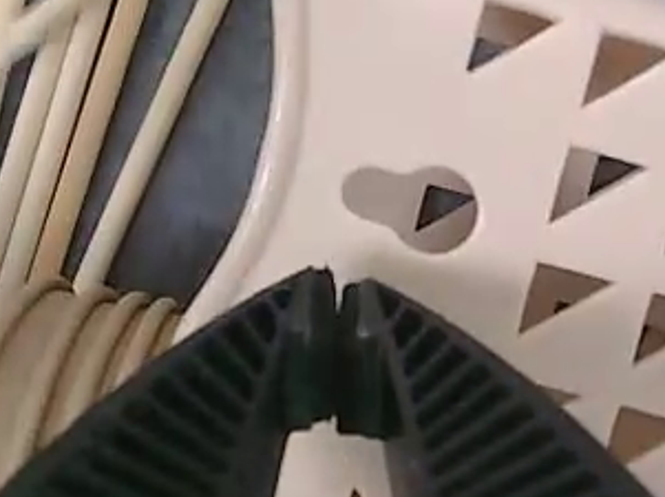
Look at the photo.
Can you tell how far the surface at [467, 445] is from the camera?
101 mm.

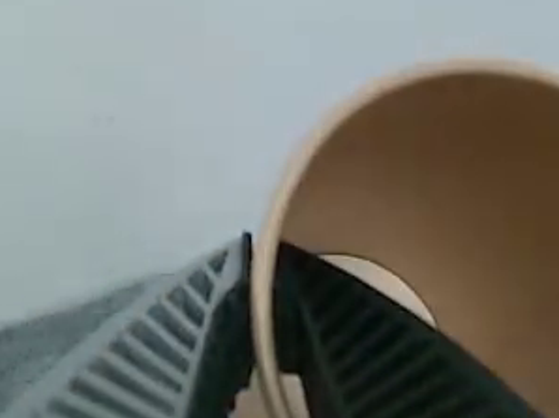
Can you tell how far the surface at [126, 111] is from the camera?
475 mm.

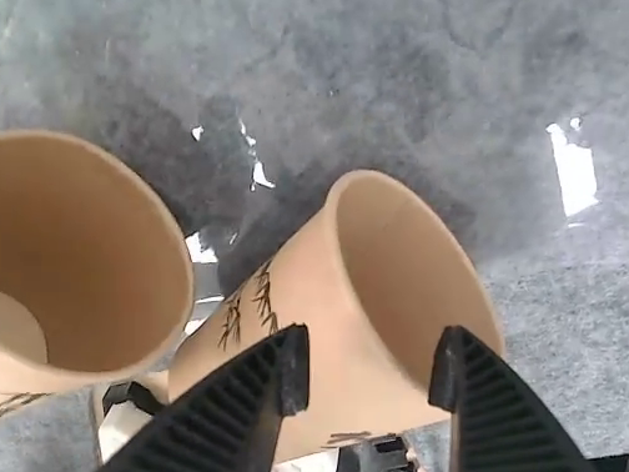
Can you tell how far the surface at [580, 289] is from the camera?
190 mm.

